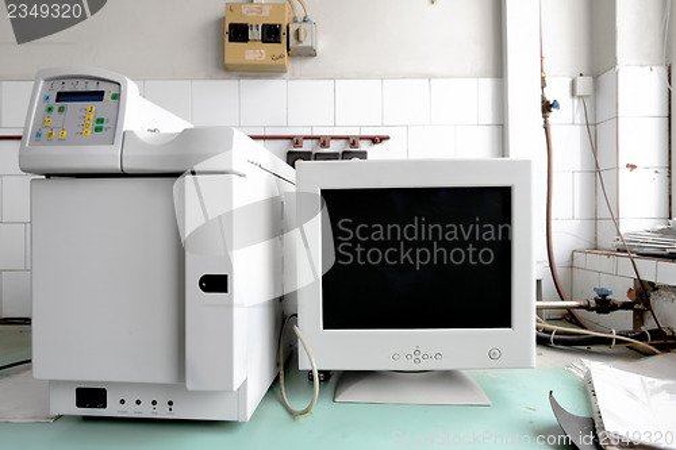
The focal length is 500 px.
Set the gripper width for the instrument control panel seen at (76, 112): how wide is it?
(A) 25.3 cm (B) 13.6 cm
(B)
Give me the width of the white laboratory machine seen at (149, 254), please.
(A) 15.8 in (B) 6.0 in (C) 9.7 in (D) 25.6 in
(A)
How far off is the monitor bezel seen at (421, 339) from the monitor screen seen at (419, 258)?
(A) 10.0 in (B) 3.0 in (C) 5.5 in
(C)
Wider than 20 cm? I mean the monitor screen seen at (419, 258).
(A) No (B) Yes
(B)
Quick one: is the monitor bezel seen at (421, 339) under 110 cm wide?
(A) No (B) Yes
(B)
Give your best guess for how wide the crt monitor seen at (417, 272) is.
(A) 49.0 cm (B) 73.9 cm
(A)
